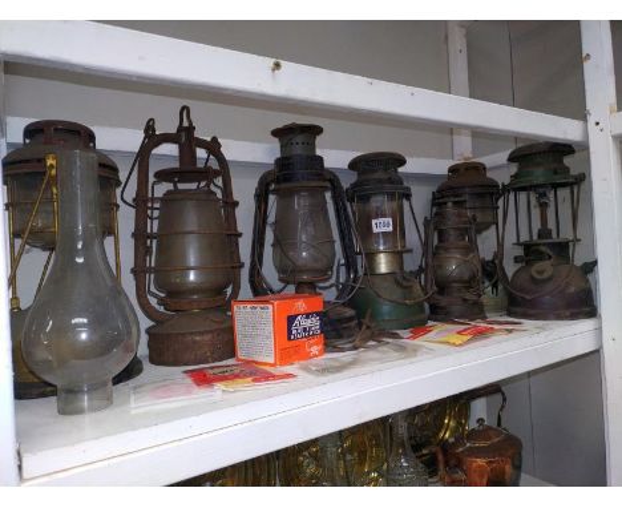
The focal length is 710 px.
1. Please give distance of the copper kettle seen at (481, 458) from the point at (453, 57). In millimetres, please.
877mm
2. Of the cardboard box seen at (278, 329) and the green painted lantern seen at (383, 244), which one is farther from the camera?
The green painted lantern
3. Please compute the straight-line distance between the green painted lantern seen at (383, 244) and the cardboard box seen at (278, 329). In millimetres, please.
321mm
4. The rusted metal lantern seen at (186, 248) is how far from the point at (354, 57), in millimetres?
657mm
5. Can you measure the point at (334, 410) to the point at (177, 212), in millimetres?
358mm
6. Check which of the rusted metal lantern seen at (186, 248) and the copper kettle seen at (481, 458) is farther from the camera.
The copper kettle
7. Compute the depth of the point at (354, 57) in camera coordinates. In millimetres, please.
1449mm
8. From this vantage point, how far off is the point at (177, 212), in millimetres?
1003mm
